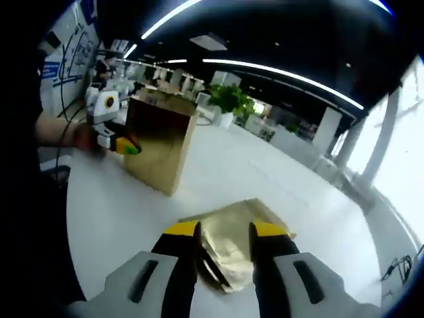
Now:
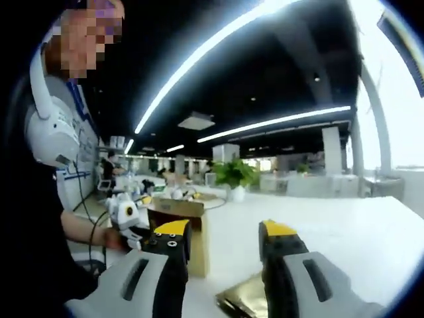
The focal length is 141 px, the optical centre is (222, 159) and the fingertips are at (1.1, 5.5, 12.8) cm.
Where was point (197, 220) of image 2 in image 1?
[185, 120]
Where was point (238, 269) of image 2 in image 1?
[207, 197]
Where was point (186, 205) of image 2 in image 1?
[176, 100]
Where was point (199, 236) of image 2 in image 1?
[181, 142]
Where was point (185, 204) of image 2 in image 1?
[175, 99]
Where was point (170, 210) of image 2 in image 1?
[156, 103]
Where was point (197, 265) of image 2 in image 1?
[166, 179]
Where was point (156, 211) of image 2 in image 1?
[139, 101]
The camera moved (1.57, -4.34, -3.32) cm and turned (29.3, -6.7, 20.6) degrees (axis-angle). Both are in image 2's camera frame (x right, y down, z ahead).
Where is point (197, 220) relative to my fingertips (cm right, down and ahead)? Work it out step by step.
In image 1: (185, 120)
Lens distortion: too large to triangulate
Depth by eye ~ 22.7 cm
Right of the camera ~ -4.4 cm
Down from the camera ~ 10.7 cm
Offset = (right, down, depth) - fingertips = (-4.4, 10.7, 22.7) - (1.1, 5.5, 12.8) = (-5.5, 5.2, 9.9) cm
Would the fingertips close on that exact spot? no
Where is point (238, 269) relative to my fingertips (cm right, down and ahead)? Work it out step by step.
In image 1: (207, 197)
Lens distortion: too large to triangulate
Depth by eye ~ 24.5 cm
Right of the camera ~ 3.6 cm
Down from the camera ~ 25.2 cm
Offset = (right, down, depth) - fingertips = (3.6, 25.2, 24.5) - (1.1, 5.5, 12.8) = (2.5, 19.7, 11.7) cm
Would the fingertips close on that exact spot? no
